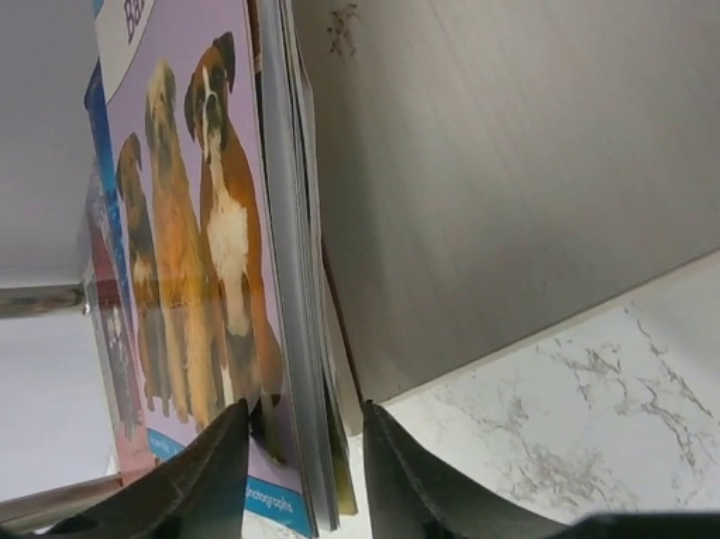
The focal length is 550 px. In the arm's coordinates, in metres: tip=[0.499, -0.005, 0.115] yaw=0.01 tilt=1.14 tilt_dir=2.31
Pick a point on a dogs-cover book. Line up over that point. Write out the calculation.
Dogs-cover book: pixel (176, 56)
Where the gripper would land: (306, 415)
Offset right in the picture ≈ -0.052 m
Offset up in the picture ≈ 0.107 m
Picture right, in the arm's axes = (cos(yaw), sin(yaw)) = (cos(0.01), sin(0.01)) = (1.000, 0.010)
Picture up, in the arm's axes = (-sin(yaw), cos(yaw)) = (-0.010, 1.000)
Move = offset right * picture right + offset up * picture up = -0.052 * (1.000, 0.010) + 0.107 * (-0.010, 1.000) = (-0.053, 0.106) m
New position = tip + move = (0.499, -0.005) + (-0.053, 0.106) = (0.446, 0.101) m
Distance to move = sqrt((-0.053)^2 + 0.106^2) = 0.119 m
Lined up to begin with (within 0.02 m)? 0.119 >= 0.02, so no
